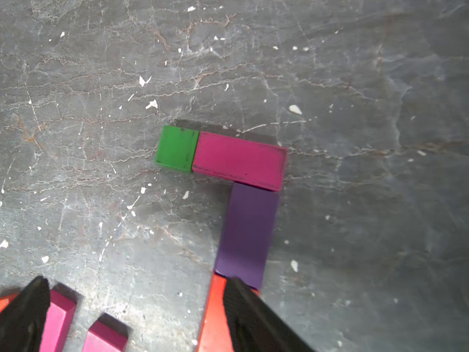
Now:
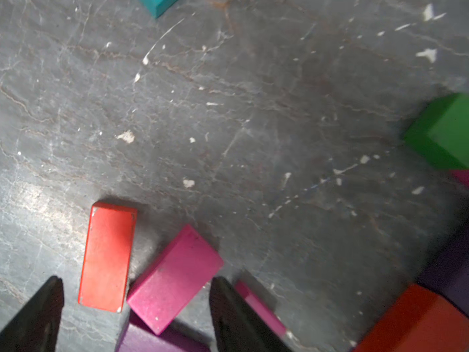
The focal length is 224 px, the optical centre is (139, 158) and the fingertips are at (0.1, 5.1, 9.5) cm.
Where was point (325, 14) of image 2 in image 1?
[86, 113]
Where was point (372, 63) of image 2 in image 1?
[123, 127]
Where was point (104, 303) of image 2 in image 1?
out of view
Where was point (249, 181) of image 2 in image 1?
[79, 240]
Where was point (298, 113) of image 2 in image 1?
[92, 179]
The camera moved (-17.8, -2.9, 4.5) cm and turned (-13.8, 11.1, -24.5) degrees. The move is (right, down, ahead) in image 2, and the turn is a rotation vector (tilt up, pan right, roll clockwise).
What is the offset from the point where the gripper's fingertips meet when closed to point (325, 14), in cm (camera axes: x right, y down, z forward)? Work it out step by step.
In image 1: (86, 113)
Lens distortion: small
Without the rotation = (86, 113) rotated by (13.8, -11.1, 24.5) degrees = (71, 18)
Parallax in x = 71 - 325 = -254 px
Pixels from centre = 71 - 139 = -68 px
Depth = (focal length × move right - pixels from centre × move ahead) / parallax = (224 × (-17.8) - (-68) × 4.5) / (-254) = (-3987.2 - (-306)) / (-254) = -3681.2 / (-254) = 14.5 cm
Right of the camera ≈ 12.1 cm
Down from the camera ≈ -8.8 cm
From the fingertips = (right, down, depth) - fingertips = (12.1, -8.8, 14.5) - (0.1, 5.1, 9.5) = (12.0, -13.9, 5.0) cm
Between the fingers? no
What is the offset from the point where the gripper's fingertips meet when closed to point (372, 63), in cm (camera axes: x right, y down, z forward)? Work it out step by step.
In image 1: (123, 127)
Lens distortion: small
Without the rotation = (123, 127) rotated by (13.8, -11.1, 24.5) degrees = (105, 55)
Parallax in x = 105 - 372 = -267 px
Pixels from centre = 105 - 139 = -34 px
Depth = (focal length × move right - pixels from centre × move ahead) / parallax = (224 × (-17.8) - (-34) × 4.5) / (-267) = (-3987.2 - (-153)) / (-267) = -3834.2 / (-267) = 14.4 cm
Right of the camera ≈ 15.1 cm
Down from the camera ≈ -5.7 cm
From the fingertips = (right, down, depth) - fingertips = (15.1, -5.7, 14.4) - (0.1, 5.1, 9.5) = (15.0, -10.8, 4.9) cm
Between the fingers? no
